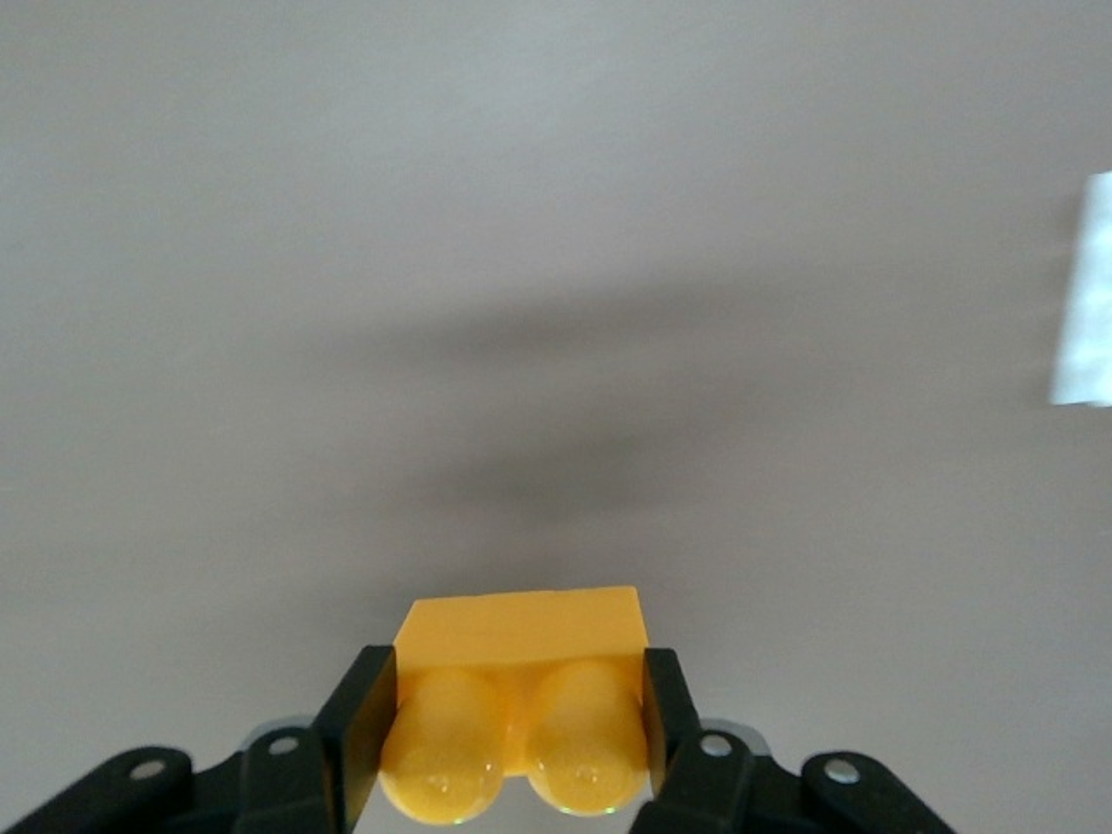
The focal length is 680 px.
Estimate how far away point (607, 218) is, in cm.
35.2
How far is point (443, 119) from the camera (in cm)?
33.4
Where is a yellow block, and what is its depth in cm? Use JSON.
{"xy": [518, 685], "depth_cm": 14.8}
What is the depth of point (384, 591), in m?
0.422
